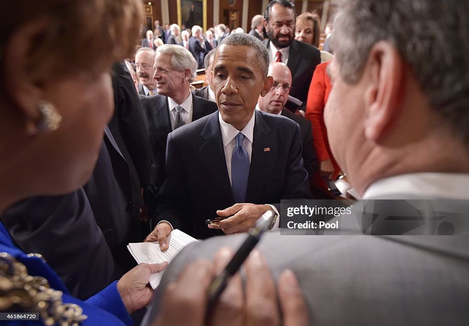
Question: does the man in dark suit at (x=231, y=153) exceed 80 centimetres in distance from the camera
a. Yes
b. No
Answer: a

Question: Say how far the man with eyeglasses at (x=278, y=108) is from the blue blazer at (x=212, y=178).
a. 16.8 centimetres
b. 36.8 centimetres
c. 176.1 centimetres
d. 80.5 centimetres
Answer: d

Question: Compute the norm of the vector from the patterned tie at (x=239, y=170) to the man in dark suit at (x=231, y=153).
a. 8.0 centimetres
b. 2.3 centimetres
c. 1.2 centimetres
d. 4.3 centimetres
Answer: a

Question: Depth reading at the patterned tie at (x=239, y=170)?
a. 140.5 centimetres
b. 214.9 centimetres
Answer: a

Question: what depth is the blue blazer at (x=212, y=178) at
a. 413.2 centimetres
b. 238.3 centimetres
c. 137.5 centimetres
Answer: c

